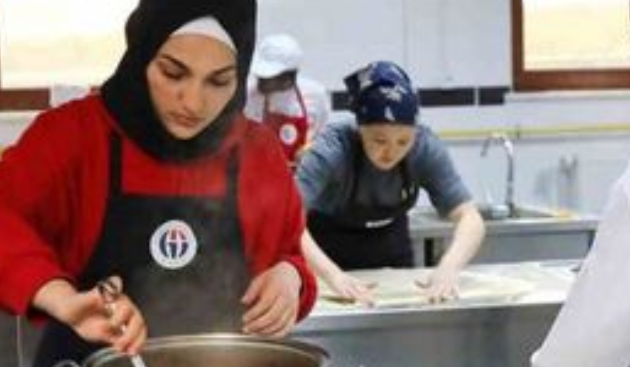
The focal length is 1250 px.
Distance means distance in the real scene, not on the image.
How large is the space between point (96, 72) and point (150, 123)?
429 cm

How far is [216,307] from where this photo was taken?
2.02m

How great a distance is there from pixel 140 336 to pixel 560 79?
5181mm

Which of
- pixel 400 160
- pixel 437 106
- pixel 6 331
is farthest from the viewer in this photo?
pixel 437 106

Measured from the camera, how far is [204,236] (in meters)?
1.99

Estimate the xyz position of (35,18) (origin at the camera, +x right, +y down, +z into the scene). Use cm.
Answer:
(-133, -79, 594)

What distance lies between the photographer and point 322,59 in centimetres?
602

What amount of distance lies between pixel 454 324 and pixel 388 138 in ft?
1.89

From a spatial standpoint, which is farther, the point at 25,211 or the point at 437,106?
the point at 437,106

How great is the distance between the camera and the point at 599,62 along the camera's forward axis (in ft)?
21.5

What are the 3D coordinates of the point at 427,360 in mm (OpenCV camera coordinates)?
(286, 450, 3174)

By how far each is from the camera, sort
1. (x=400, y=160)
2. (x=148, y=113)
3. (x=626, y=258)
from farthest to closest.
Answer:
(x=400, y=160)
(x=148, y=113)
(x=626, y=258)

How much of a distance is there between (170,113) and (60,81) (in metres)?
4.21

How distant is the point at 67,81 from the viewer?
19.6ft

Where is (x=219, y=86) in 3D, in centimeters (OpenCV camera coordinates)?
(-14, -15, 188)

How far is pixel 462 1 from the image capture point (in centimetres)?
617

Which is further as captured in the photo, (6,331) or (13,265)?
(6,331)

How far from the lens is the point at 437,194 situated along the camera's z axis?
146 inches

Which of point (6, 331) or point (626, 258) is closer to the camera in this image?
point (626, 258)

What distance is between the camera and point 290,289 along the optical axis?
6.31 feet

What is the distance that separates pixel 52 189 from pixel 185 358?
1.40 ft

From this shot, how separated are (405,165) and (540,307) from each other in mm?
709

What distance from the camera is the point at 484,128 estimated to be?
20.5 feet
